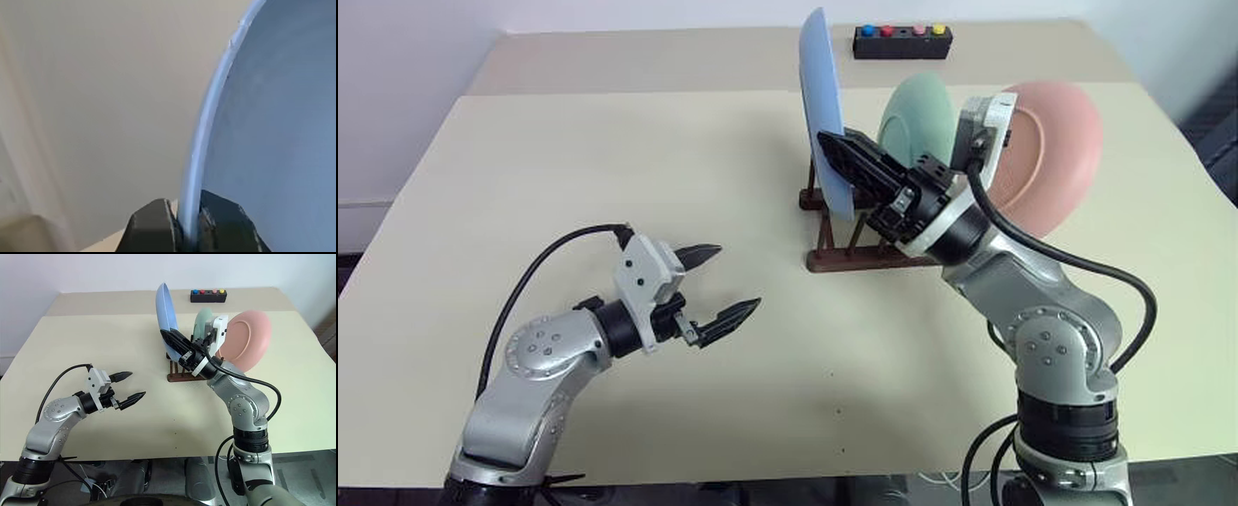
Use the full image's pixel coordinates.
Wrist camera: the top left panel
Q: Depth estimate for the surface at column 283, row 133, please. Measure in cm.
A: 13.0 cm
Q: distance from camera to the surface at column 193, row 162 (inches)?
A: 3.4 in
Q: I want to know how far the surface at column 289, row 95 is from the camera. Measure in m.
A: 0.133 m
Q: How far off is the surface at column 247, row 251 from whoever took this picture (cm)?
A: 7.2 cm
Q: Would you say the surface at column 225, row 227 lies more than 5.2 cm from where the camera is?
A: yes
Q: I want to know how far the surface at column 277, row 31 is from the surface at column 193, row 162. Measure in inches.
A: 2.2 in
